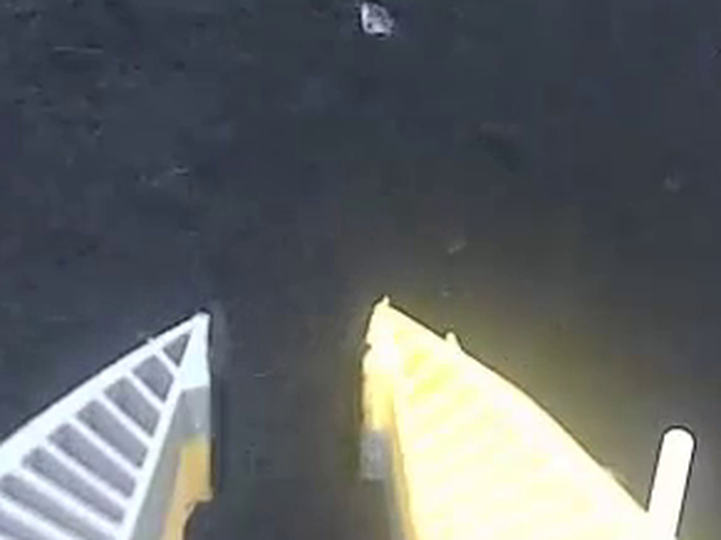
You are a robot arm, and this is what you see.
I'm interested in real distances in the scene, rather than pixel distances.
The distance separating point 6,370 and point 633,194 is roughly 135 mm.
Between point 692,43 and point 355,105, the distance is 93 mm.
The range offset of point 471,283 beyond point 6,370 is 38 mm.
Point 692,43 has a depth from the camera of 268 mm.
